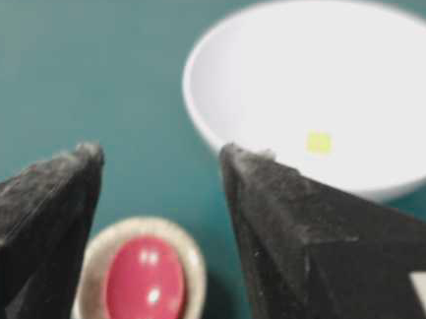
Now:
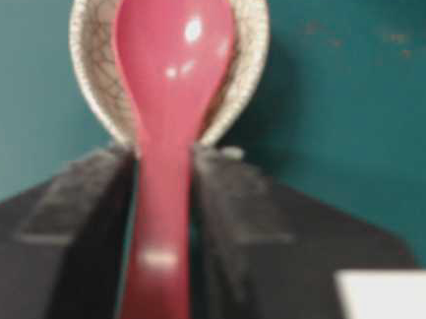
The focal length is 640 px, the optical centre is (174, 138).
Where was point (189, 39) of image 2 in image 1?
[153, 295]
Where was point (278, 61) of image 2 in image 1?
[223, 296]
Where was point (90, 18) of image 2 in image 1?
[88, 280]
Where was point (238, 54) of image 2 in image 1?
[187, 303]
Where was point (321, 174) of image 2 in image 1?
out of view
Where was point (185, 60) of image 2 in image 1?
[149, 311]
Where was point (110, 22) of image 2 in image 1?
[102, 281]
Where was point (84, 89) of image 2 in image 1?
out of view
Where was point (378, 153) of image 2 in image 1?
out of view
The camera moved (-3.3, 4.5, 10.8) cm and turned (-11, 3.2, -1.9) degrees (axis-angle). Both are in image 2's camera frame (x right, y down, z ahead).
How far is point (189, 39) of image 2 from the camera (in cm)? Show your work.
In image 1: (153, 295)
Lens distortion: small
Corrected for the turn = (153, 295) rotated by (11, -3.2, 1.9) degrees = (115, 168)
Shift in y = 168 - 39 = 129 px
Pixels from centre = 168 - 138 = 30 px
Depth = (focal length * move down - pixels from centre * move ahead) / shift = (640 * 4.5 - 30 * 10.8) / 129 = (2880 - 324) / 129 = 2556 / 129 = 19.8 cm
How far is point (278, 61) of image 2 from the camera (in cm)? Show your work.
In image 1: (223, 296)
Lens distortion: small
Corrected for the turn = (223, 296) rotated by (11, -3.2, 1.9) degrees = (183, 171)
Shift in y = 171 - 61 = 110 px
Pixels from centre = 171 - 138 = 33 px
Depth = (focal length * move down - pixels from centre * move ahead) / shift = (640 * 4.5 - 33 * 10.8) / 110 = (2880 - 356.4) / 110 = 2523.6 / 110 = 22.9 cm
